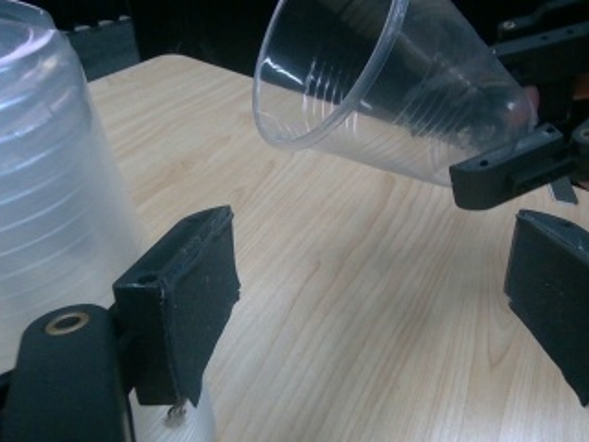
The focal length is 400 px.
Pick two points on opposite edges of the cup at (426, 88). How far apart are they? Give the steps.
Real span ≈ 10.4 cm
Edge pixels: (260, 50), (534, 113)
Span in pixels = √((534 - 260)² + (113 - 50)²) = 281 px
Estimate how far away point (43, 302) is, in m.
0.083
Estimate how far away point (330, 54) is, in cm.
14.0
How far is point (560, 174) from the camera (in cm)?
14.4
